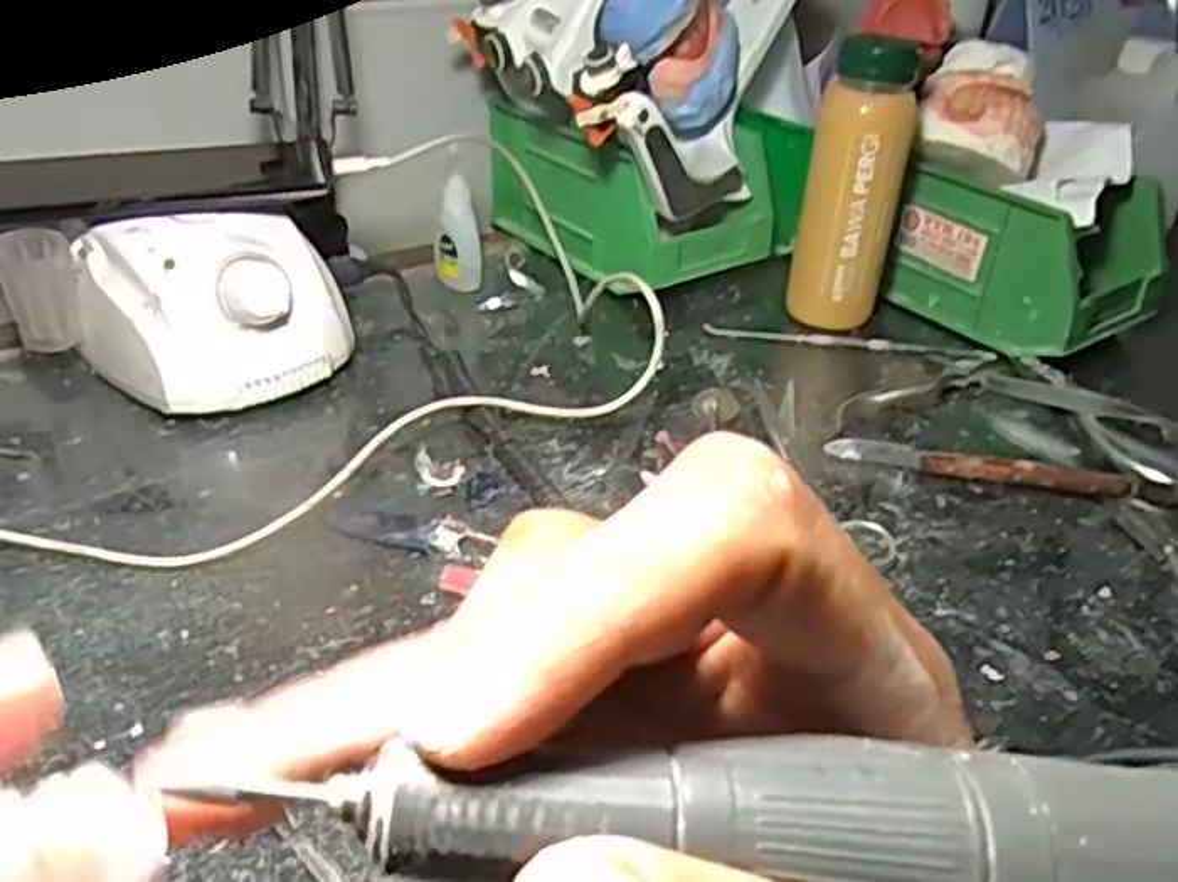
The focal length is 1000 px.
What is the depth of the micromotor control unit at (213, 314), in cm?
46.6
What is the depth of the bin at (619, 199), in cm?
64.3
